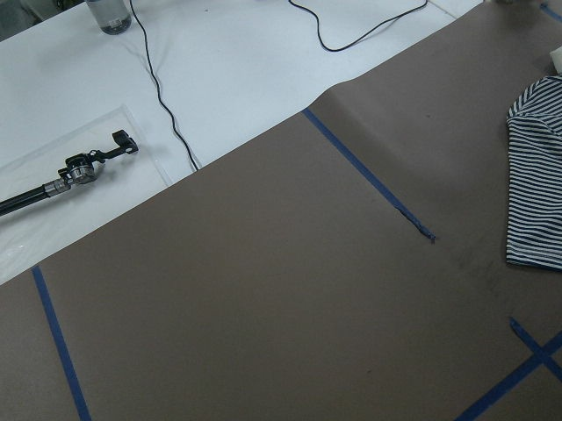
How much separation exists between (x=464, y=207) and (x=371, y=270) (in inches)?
5.27

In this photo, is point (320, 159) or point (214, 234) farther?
point (320, 159)

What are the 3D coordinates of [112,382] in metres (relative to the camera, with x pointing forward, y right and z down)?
(0.424, -0.175, 0.177)

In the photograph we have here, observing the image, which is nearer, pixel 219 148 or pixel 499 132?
pixel 499 132

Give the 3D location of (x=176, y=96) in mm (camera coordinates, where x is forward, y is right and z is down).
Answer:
(766, -197, -218)

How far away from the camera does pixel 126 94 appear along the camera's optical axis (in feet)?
2.569

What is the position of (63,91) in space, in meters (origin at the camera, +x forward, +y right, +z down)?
(0.806, -0.431, -0.240)

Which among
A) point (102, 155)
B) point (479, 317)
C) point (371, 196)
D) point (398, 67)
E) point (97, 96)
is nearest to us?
point (479, 317)

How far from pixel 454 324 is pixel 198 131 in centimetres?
51.1

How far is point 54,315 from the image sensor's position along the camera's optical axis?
46.8 centimetres

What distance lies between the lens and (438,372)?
39.1 cm

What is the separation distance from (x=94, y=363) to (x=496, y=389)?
40.4cm

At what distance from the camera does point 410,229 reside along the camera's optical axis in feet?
1.530

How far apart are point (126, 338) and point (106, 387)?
0.166ft

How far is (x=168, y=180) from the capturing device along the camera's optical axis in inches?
26.45

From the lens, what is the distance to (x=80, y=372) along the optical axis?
0.433 m

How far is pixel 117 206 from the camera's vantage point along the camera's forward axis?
25.86 inches

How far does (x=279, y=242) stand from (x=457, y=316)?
0.205m

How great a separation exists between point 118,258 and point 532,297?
460 mm

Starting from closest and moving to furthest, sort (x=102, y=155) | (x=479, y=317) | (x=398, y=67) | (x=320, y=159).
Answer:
1. (x=479, y=317)
2. (x=320, y=159)
3. (x=398, y=67)
4. (x=102, y=155)

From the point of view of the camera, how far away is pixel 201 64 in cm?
80.2

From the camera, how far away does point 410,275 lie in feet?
1.444

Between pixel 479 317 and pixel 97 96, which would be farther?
pixel 97 96
